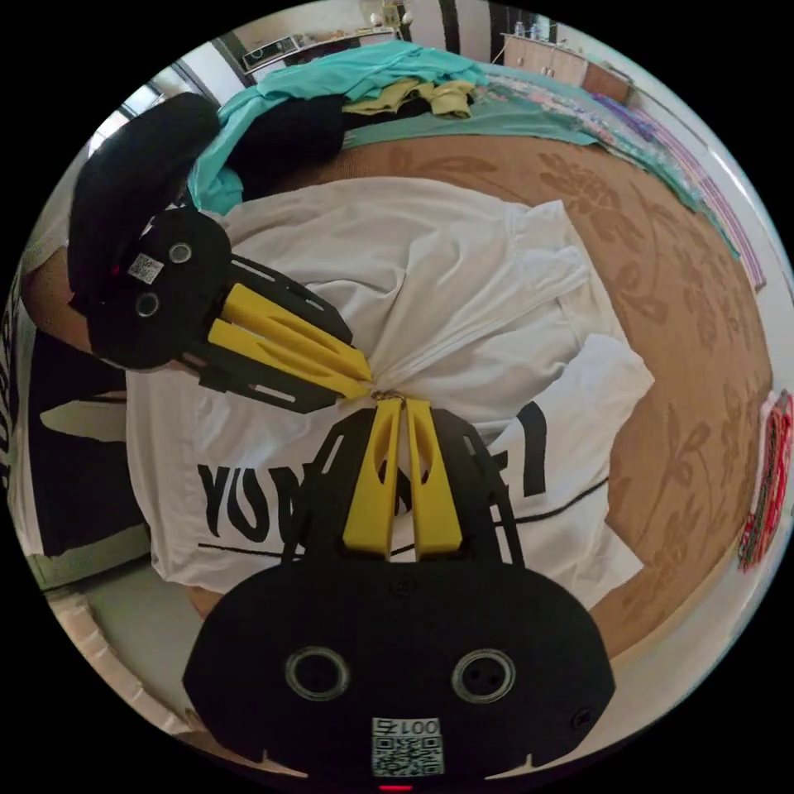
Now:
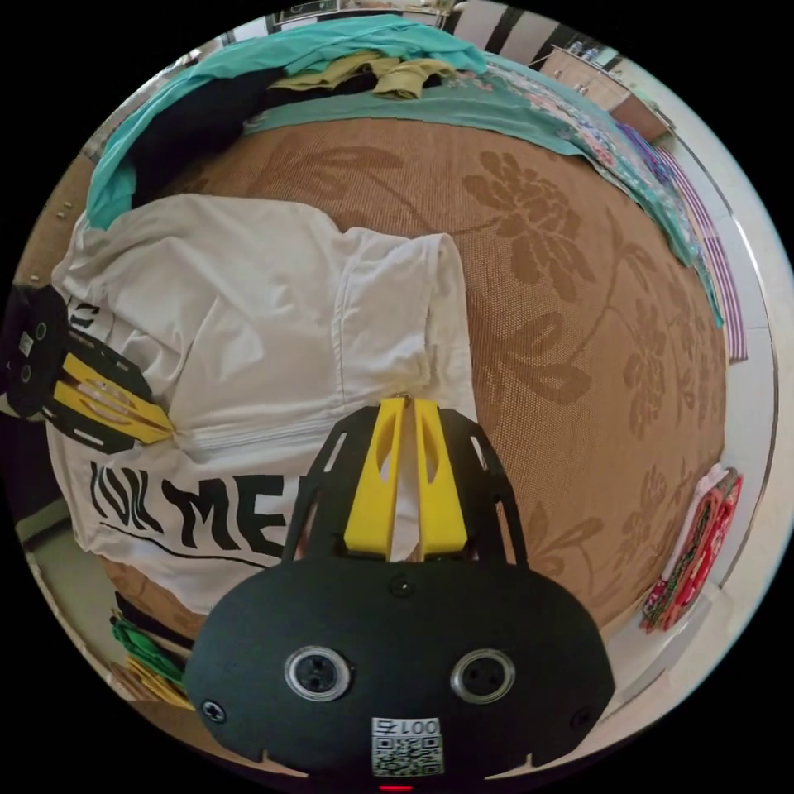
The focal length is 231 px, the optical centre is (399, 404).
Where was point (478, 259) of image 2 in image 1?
[577, 229]
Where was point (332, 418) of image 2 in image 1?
[545, 333]
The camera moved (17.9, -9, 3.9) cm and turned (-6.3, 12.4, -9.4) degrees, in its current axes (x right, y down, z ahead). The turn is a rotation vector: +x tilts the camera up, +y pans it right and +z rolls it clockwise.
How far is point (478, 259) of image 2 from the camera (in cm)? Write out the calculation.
Match in image 1: (577, 229)
Lens distortion: too large to triangulate
Depth by eye ≈ 22.7 cm
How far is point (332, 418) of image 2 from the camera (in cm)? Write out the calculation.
Match in image 1: (545, 333)
Lens distortion: too large to triangulate
Depth by eye ≈ 19.6 cm
